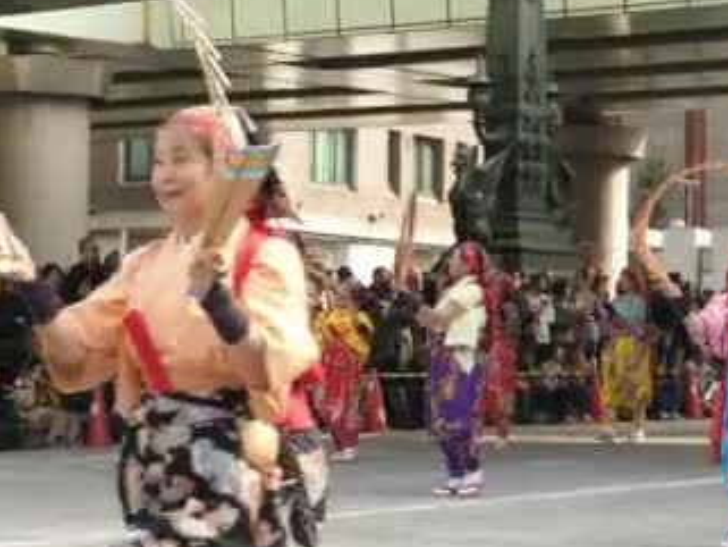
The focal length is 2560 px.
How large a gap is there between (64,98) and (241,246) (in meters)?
33.2

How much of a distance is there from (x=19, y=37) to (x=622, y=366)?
521 inches

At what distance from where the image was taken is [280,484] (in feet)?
20.8

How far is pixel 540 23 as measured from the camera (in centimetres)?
2867

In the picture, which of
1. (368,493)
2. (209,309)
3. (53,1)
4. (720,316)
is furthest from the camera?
(53,1)

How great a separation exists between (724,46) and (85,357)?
105ft

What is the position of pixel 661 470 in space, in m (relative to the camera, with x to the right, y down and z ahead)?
(2.47, 1.64, 21.42)

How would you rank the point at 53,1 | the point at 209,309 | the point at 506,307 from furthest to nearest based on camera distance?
the point at 53,1
the point at 506,307
the point at 209,309

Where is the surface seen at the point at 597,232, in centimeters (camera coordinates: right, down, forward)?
(428, -75, 4708)

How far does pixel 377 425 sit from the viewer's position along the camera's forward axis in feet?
89.7

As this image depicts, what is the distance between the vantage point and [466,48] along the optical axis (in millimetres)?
38371

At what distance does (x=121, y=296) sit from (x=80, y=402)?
18.3m

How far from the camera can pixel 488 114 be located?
1093 inches

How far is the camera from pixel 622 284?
2697 centimetres

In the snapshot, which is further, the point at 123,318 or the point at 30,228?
the point at 30,228

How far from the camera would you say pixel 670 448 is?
25.2 meters

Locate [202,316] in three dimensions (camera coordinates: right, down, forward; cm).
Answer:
(-39, 10, 613)

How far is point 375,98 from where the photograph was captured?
46525 mm

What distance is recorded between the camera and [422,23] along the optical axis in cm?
3528

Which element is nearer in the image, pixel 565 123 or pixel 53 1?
pixel 53 1

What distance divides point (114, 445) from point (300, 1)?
45.6ft

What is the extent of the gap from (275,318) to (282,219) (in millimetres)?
364

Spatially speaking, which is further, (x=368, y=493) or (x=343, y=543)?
(x=368, y=493)
